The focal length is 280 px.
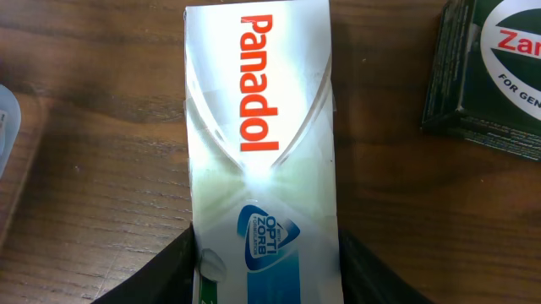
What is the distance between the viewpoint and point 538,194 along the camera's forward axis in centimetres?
11.1

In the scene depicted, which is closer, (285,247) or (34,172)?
(285,247)

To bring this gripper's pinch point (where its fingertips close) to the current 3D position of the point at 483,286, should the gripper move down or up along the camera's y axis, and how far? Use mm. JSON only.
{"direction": "down", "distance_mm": 17}

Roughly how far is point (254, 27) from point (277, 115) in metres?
0.03

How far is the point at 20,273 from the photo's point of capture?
10.5 cm

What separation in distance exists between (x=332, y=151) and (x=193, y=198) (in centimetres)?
4.6

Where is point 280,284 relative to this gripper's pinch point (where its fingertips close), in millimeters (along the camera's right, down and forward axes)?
(4, 3, -18)

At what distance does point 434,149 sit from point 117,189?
0.13m

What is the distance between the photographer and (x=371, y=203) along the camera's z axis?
11.1 centimetres

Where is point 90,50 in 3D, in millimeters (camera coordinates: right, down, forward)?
(-81, -46, 125)

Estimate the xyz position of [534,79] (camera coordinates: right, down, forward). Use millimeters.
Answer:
(92, -25, 94)

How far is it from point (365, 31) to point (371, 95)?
0.03m

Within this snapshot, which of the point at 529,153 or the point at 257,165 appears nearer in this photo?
the point at 257,165

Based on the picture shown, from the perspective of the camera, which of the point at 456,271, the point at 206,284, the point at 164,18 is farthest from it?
the point at 164,18

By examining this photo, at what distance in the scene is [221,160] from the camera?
8.4cm

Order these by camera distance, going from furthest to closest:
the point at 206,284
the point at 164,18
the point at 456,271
the point at 164,18 > the point at 456,271 > the point at 206,284

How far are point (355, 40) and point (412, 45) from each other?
0.03 m

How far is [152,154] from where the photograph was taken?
115 mm

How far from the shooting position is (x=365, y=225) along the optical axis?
109 millimetres

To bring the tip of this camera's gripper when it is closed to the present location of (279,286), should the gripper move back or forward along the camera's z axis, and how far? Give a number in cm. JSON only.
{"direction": "back", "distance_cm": 1.8}

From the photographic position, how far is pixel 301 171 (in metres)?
0.08

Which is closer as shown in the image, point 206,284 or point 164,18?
point 206,284

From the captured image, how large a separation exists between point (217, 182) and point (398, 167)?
7.6cm

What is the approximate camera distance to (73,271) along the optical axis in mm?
105

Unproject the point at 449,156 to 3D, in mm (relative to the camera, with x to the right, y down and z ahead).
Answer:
(76, 2, 115)

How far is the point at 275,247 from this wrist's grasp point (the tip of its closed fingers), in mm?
18

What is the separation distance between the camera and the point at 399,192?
0.11m
